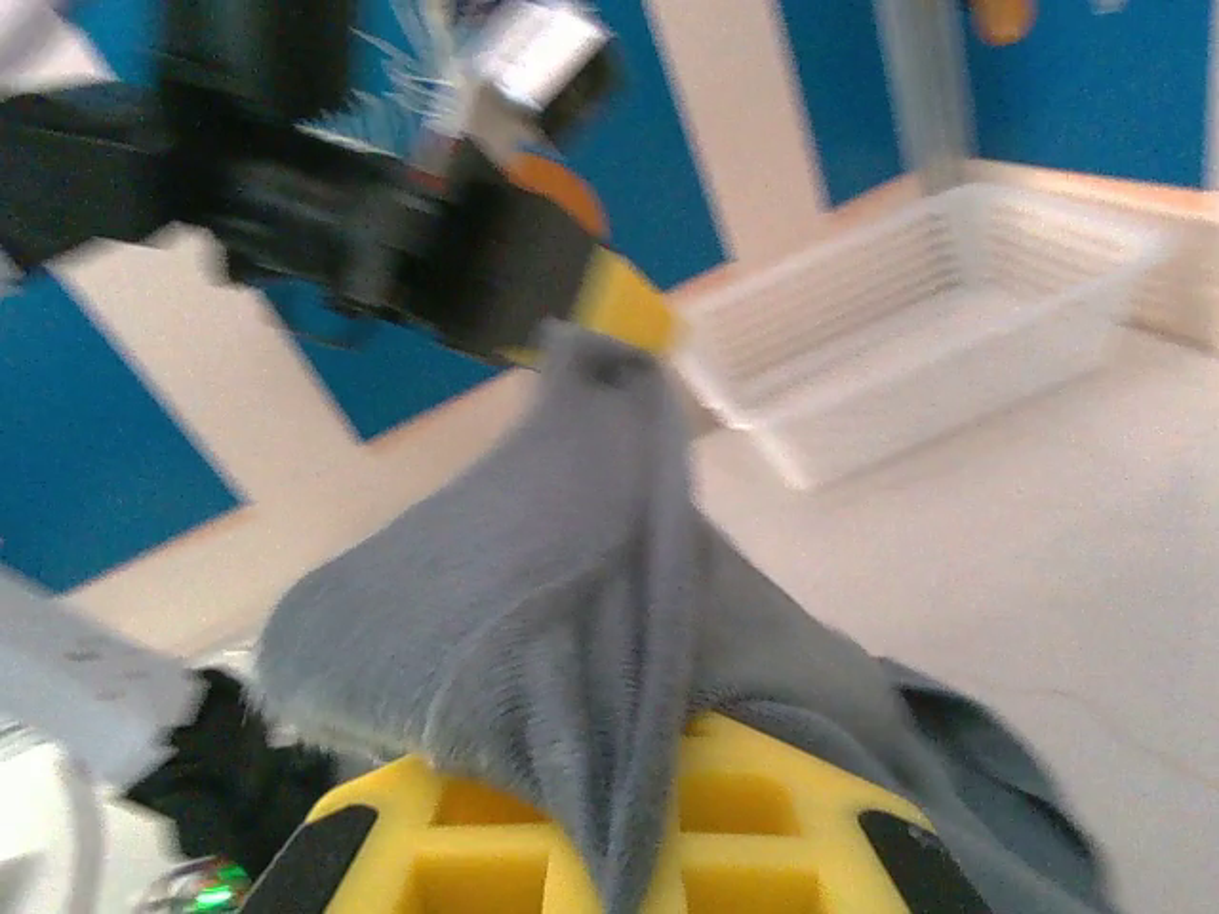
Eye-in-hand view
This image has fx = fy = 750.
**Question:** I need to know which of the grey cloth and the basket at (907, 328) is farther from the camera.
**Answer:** the basket

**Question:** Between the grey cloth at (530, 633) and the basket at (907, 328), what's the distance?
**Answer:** about 0.761 meters

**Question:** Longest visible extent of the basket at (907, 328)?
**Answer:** about 0.351 meters

